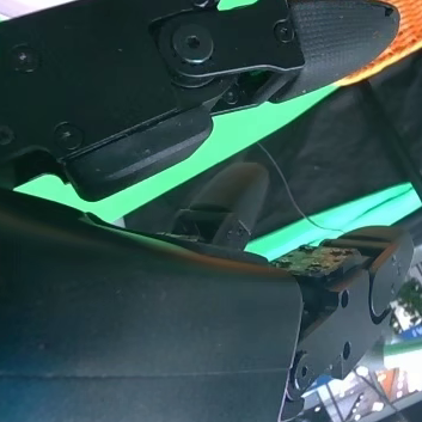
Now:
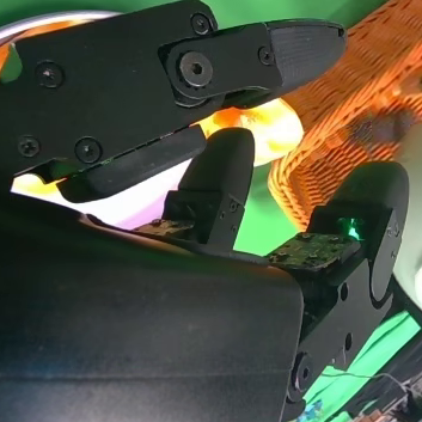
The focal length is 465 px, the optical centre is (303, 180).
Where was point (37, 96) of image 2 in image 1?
on the gripper
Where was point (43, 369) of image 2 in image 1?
on the gripper
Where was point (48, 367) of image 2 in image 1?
on the gripper
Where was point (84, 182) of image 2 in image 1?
on the gripper
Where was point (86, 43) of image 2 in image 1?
on the gripper
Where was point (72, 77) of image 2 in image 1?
on the gripper
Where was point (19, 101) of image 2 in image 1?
on the gripper
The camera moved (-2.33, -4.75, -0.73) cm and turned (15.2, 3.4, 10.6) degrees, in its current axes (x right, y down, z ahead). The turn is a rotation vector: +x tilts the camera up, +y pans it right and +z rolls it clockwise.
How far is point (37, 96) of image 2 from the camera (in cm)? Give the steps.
Match in image 1: it moves with the camera, so can't triangulate
Depth ≈ 6.8 cm
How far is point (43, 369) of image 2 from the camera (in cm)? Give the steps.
Match in image 1: it moves with the camera, so can't triangulate
Depth ≈ 5.0 cm
